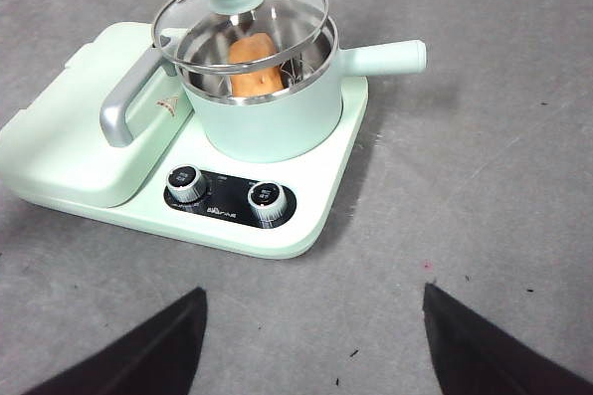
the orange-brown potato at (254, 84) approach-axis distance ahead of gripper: 12.4 in
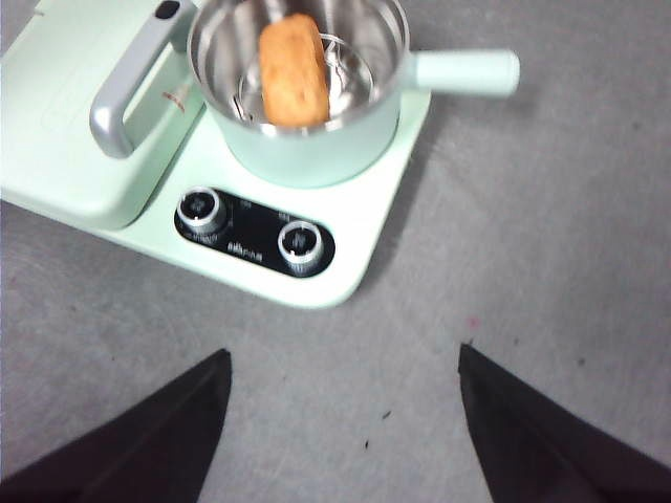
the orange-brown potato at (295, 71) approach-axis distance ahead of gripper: 9.7 in
